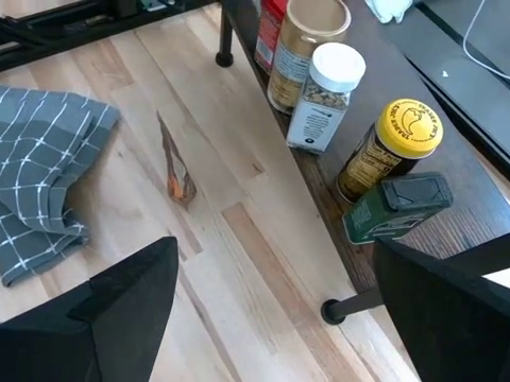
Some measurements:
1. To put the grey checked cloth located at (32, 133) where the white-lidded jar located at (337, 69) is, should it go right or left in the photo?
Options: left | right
right
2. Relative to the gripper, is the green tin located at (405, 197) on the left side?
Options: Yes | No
No
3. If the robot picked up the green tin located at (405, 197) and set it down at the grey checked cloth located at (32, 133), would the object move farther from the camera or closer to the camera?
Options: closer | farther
farther
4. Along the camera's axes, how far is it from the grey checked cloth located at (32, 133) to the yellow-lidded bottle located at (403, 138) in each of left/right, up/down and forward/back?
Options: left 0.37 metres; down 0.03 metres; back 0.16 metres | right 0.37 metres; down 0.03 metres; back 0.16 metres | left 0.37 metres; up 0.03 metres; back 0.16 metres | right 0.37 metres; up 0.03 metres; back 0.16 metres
right 0.37 metres; down 0.03 metres; back 0.16 metres
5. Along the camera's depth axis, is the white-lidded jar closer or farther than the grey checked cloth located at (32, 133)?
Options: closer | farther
closer
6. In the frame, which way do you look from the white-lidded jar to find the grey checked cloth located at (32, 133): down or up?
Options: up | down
down
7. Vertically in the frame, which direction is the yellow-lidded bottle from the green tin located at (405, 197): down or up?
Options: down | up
up
